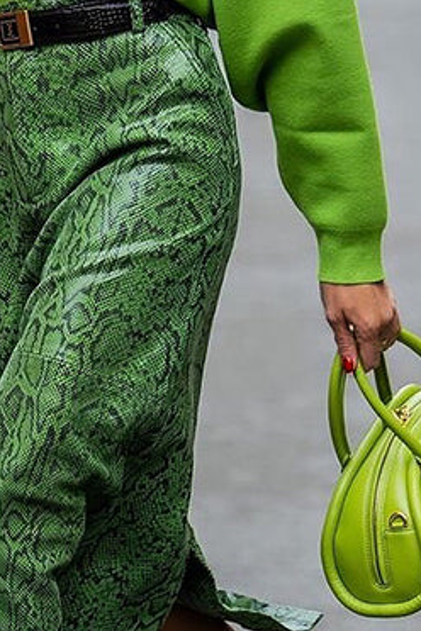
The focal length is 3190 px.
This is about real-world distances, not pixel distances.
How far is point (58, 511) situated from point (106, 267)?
0.26 meters

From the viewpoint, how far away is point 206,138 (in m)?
3.37

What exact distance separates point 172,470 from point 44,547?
0.71 ft

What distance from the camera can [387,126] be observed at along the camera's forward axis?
39.5 feet

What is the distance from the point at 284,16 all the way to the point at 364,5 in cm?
1325

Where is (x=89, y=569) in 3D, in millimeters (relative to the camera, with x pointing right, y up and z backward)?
(-130, -271, -3410)

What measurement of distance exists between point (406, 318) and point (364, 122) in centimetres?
479

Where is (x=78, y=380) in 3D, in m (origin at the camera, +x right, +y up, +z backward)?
(-0.14, -0.07, -3.28)

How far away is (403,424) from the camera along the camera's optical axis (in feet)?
11.6

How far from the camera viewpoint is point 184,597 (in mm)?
3619

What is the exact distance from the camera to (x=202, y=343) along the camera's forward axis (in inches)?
136

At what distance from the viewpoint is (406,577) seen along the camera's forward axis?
3481 mm

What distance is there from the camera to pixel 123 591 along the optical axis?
11.3 feet

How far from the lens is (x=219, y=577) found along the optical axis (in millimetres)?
5750

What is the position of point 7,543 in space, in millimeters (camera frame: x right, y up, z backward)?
(-209, -235, -3283)

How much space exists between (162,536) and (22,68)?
1.74 feet

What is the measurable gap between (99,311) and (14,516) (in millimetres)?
229

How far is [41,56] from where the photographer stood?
11.0ft
